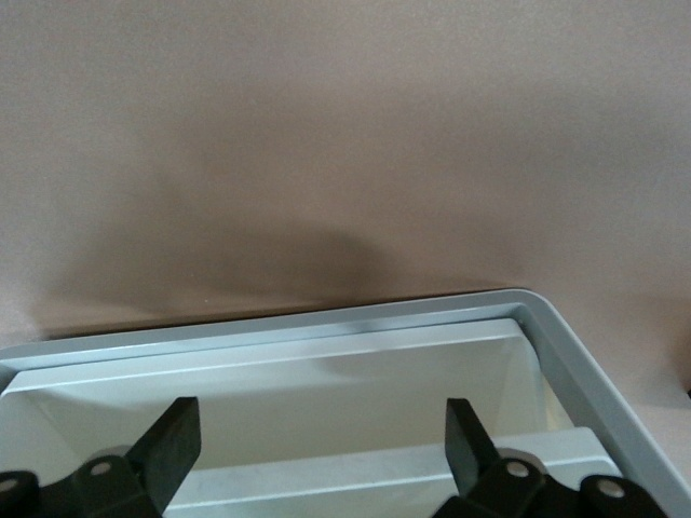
Taking depth into account, what's the distance between the drawer seen at (356,335) and the surface at (636,422)?
Roughly 11.7 cm
Quick one: depth of the surface at (439,145)?
Roughly 17.1 cm
Give me the depth of the drawer seen at (356,335).
Roughly 20.5 cm
